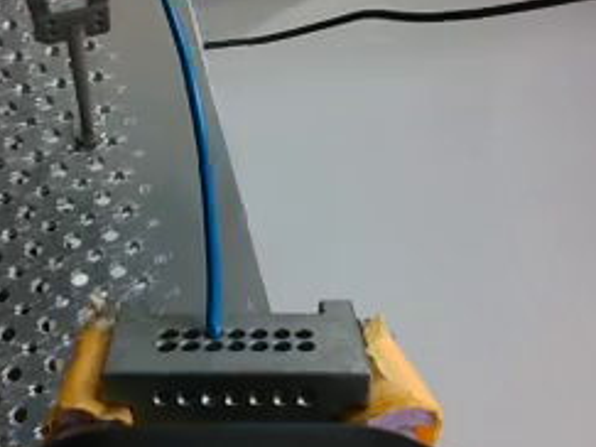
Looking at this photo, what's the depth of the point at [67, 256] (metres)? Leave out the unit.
0.368

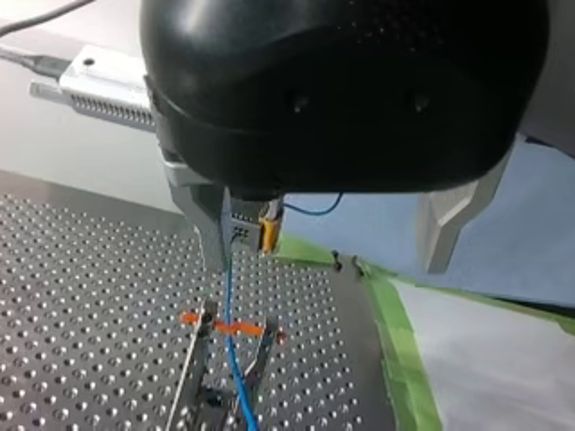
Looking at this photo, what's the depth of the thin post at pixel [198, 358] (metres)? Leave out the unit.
0.208

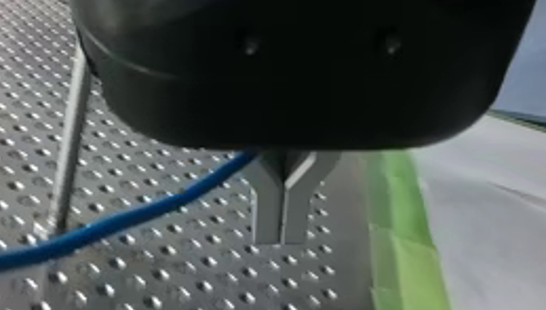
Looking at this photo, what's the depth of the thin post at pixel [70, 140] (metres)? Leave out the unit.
0.257

